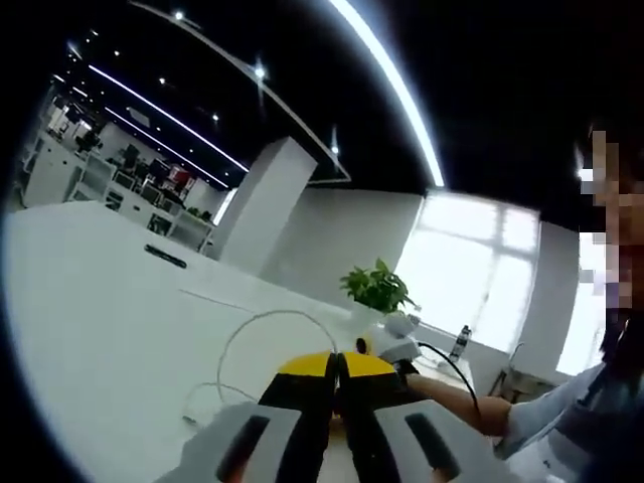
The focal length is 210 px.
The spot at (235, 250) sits 2.51 m from the camera.
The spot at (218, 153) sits 4.12 m from the camera.
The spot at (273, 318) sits 0.54 m from the camera.
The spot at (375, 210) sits 2.83 m from the camera.
